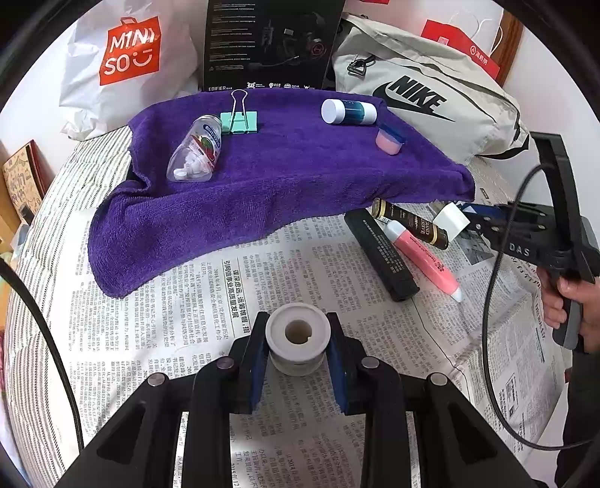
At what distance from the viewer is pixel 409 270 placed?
0.482 ft

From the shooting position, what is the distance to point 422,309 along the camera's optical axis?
0.14m

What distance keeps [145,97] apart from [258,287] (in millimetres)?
305

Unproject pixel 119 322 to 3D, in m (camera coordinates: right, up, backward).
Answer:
(-0.108, -0.037, -0.105)

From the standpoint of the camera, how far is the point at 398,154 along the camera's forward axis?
0.25m

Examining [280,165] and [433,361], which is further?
[280,165]

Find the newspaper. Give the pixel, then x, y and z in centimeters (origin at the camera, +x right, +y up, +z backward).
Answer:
(188, 319), at (-6.1, -3.3, -11.7)

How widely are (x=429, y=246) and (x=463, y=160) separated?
0.27 meters

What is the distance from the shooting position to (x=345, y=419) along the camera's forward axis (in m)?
0.10

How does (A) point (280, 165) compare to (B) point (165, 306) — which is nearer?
(B) point (165, 306)

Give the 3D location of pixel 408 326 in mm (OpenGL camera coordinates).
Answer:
(74, -43, -135)

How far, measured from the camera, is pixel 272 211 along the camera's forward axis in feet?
0.47

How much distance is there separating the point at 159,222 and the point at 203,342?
0.07 meters

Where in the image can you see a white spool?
[298,340]

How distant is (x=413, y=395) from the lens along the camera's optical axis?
60mm

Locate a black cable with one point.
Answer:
[485, 338]

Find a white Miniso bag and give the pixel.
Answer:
[128,64]

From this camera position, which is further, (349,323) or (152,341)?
(349,323)

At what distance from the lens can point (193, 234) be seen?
0.13 m

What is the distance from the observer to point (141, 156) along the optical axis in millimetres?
140

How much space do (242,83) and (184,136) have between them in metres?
0.18
